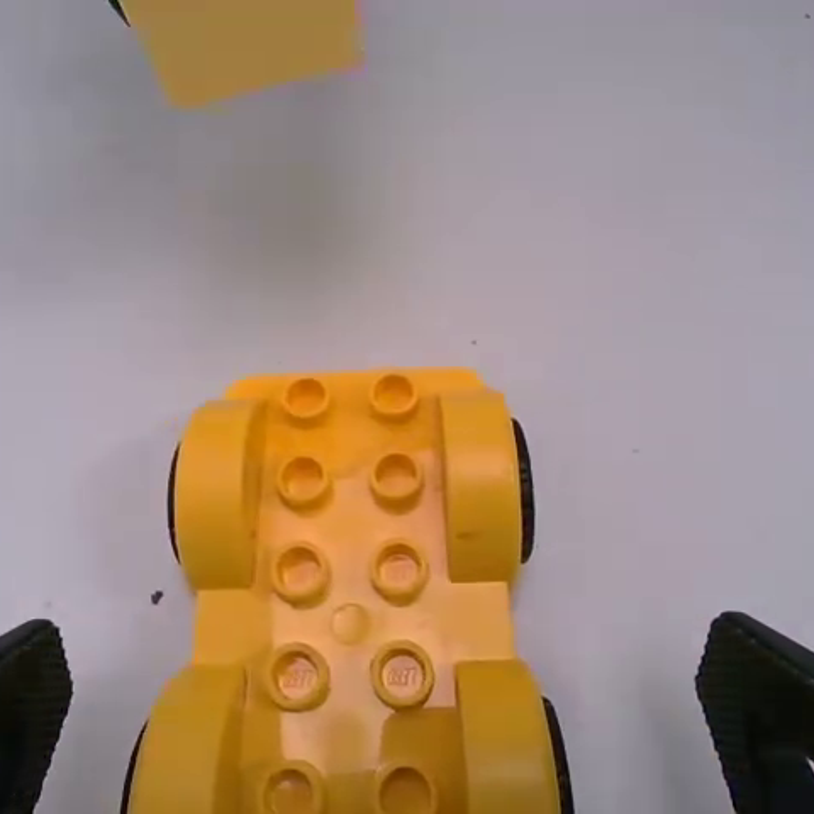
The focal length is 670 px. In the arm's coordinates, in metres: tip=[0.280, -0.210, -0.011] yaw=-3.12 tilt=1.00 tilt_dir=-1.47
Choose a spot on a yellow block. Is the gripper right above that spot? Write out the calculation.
Yellow block: pixel (216, 50)
Going straight down, the gripper lands at: (389, 660)
Error right in the picture ≈ -0.021 m
Error up in the picture ≈ 0.081 m
Picture right, in the arm's axes = (cos(yaw), sin(yaw)) = (cos(-3.12), sin(-3.12)) = (-1.000, -0.022)
Picture up, in the arm's axes = (-sin(yaw), cos(yaw)) = (0.022, -1.000)
Move = error right * picture right + error up * picture up = -0.021 * (-1.000, -0.022) + 0.081 * (0.022, -1.000) = (0.023, -0.081) m
New position = tip + move = (0.280, -0.210) + (0.023, -0.081) = (0.303, -0.291) m
Length of the move = sqrt(0.023^2 + (-0.081)^2) = 0.084 m
Lined up (within 0.02 m)? 0.084 >= 0.02, so no
